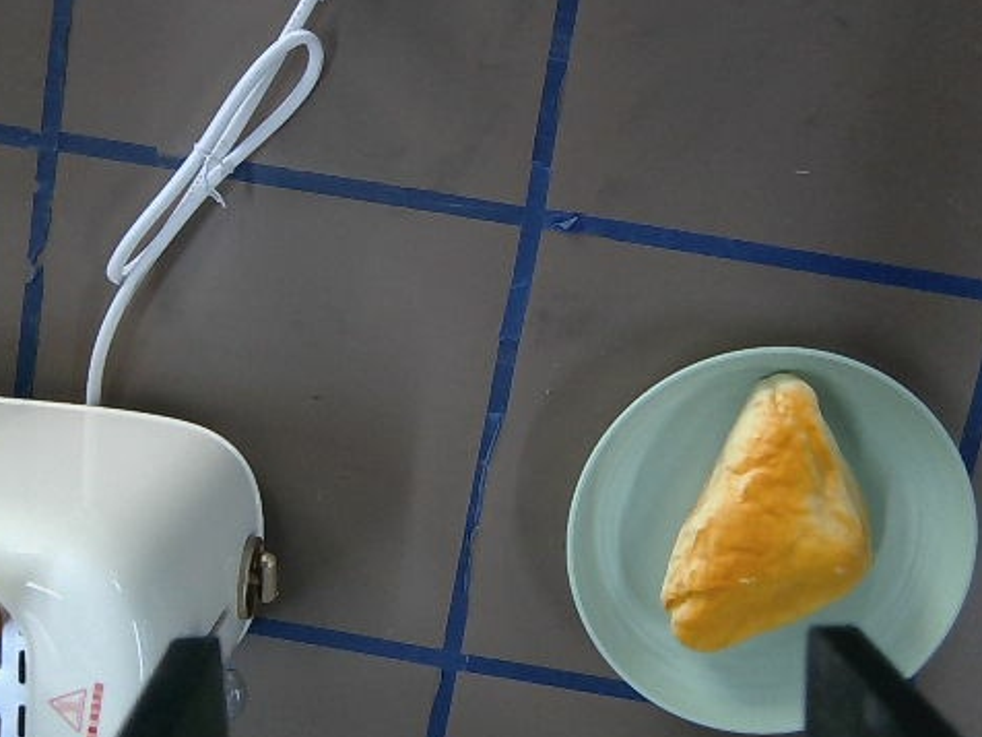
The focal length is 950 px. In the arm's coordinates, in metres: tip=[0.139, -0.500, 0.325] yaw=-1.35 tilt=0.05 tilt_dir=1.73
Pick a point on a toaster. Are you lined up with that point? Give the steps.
Toaster: at (106, 527)
Where the gripper would land: (495, 361)
Gap right in the image ≈ -0.150 m
Gap up in the image ≈ -0.042 m
Image right, in the arm's axes = (cos(yaw), sin(yaw)) = (cos(-1.35), sin(-1.35)) = (0.219, -0.976)
Image up, in the arm's axes = (-sin(yaw), cos(yaw)) = (0.976, 0.219)
Move = gap right × image right + gap up × image up = -0.150 × (0.219, -0.976) + (-0.042) × (0.976, 0.219) = (-0.074, 0.137) m
Goal = tip + move = (0.139, -0.500) + (-0.074, 0.137) = (0.065, -0.363) m
Length of the move = √((-0.074)² + 0.137²) = 0.156 m
Lined up (within 0.02 m)? 0.156 ≥ 0.02, so no
